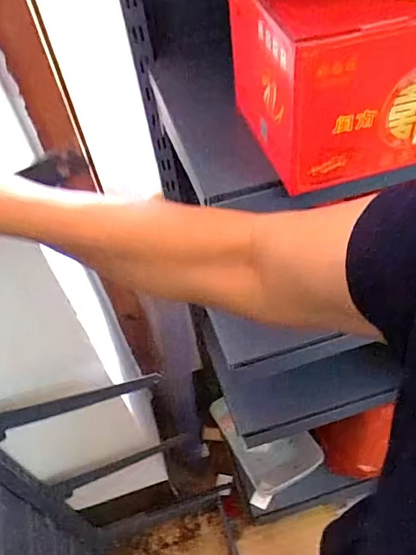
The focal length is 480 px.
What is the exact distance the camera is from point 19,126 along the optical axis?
28.91 inches

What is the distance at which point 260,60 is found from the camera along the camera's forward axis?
52.1 cm

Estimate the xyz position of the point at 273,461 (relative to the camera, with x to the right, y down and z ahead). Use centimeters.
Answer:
(18.2, 51.2, 124.7)

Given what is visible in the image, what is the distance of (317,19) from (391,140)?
19.3cm

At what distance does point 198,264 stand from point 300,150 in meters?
0.173

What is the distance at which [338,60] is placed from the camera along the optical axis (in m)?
0.423

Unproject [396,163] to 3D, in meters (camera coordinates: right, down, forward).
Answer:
(0.195, -0.112, 0.512)

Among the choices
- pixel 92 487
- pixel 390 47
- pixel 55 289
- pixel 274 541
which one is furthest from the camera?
pixel 274 541

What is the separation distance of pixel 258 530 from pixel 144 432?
553 millimetres

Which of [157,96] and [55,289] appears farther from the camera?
[157,96]

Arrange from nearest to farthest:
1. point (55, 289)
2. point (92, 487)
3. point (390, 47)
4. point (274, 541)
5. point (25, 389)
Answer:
point (390, 47)
point (55, 289)
point (25, 389)
point (92, 487)
point (274, 541)

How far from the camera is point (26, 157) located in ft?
2.460

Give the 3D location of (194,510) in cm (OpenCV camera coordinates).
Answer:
(-4.0, 68.8, 131.8)

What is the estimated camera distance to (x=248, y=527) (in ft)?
4.198

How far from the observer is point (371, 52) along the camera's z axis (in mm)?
426

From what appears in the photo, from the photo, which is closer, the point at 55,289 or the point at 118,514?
the point at 55,289

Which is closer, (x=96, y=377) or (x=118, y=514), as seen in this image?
(x=96, y=377)

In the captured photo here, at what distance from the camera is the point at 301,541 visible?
49.11 inches

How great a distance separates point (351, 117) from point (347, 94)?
0.024m

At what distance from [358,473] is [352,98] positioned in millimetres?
1050

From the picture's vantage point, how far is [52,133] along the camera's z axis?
815 mm

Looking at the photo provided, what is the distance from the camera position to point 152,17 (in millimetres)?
741

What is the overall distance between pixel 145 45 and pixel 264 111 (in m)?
0.299
